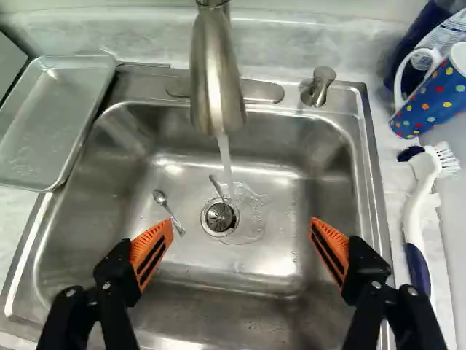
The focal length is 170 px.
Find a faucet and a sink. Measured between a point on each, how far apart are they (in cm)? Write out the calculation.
Faucet: pixel (217, 81), depth ≈ 14.3 cm
Sink: pixel (233, 310), depth ≈ 35.7 cm
Difference across the image ≈ 34.8 cm
Depth difference = 35.7 − 14.3 = 21.4 cm
Total distance = √(difference across the image² + depth difference²) = √(34.8² + 21.4²) = 40.9 cm
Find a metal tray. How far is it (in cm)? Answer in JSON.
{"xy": [51, 120], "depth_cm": 37.1}
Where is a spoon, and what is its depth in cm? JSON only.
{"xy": [162, 199], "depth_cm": 52.3}
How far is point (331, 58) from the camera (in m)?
0.372
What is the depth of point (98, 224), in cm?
40.0
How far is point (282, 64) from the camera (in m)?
0.396
